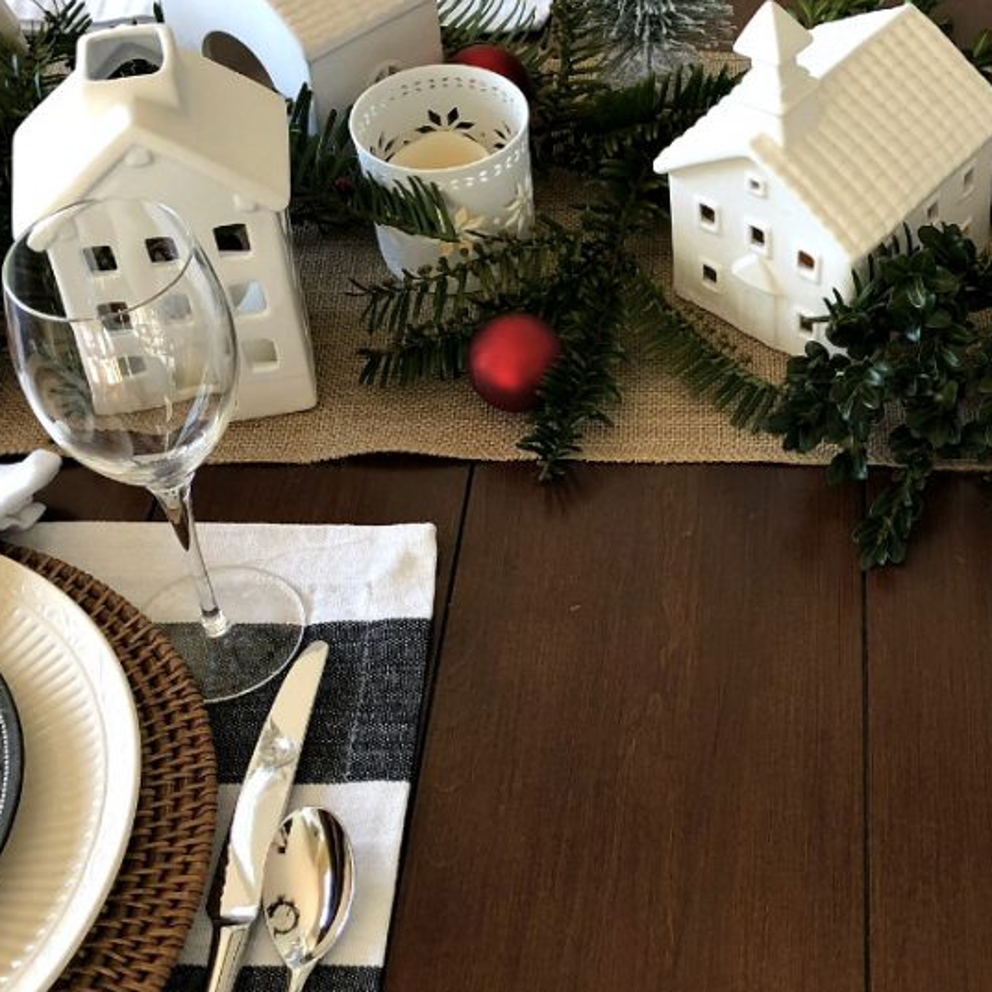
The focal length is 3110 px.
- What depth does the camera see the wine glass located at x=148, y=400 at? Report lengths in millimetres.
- 1156 mm
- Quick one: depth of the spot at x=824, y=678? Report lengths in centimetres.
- 124.1 cm
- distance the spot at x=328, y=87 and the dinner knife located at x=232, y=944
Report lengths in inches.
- 17.5 in
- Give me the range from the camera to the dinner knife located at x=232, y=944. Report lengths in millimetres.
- 1128 mm
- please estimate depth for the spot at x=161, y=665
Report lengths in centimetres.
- 121.7 cm
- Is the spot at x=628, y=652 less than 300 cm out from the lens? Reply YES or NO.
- YES
